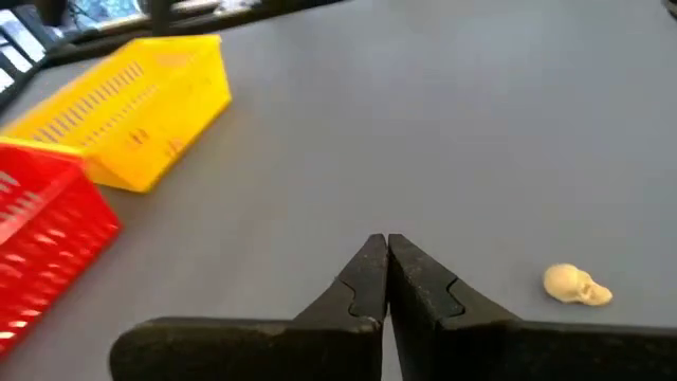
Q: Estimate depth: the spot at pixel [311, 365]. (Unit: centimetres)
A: 3.6
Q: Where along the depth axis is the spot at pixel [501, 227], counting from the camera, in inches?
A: 7.1
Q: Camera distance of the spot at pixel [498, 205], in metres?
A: 0.191
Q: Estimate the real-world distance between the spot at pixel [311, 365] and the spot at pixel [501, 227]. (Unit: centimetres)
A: 17.0
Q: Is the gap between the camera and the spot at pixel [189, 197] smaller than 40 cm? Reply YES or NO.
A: YES
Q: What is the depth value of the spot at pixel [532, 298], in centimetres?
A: 15.4
